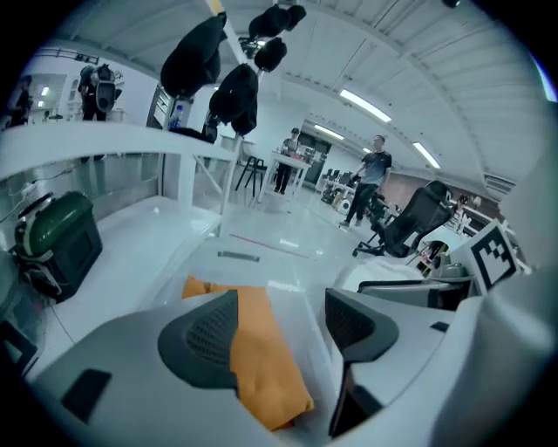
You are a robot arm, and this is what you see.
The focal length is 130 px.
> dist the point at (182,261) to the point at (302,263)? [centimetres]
about 81.5 cm
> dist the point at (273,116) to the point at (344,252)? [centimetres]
about 436.0 cm
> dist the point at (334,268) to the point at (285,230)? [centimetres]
about 63.3 cm
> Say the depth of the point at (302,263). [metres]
about 1.018 m
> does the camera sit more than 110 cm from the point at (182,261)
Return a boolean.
false
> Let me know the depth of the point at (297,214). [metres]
about 2.106 m
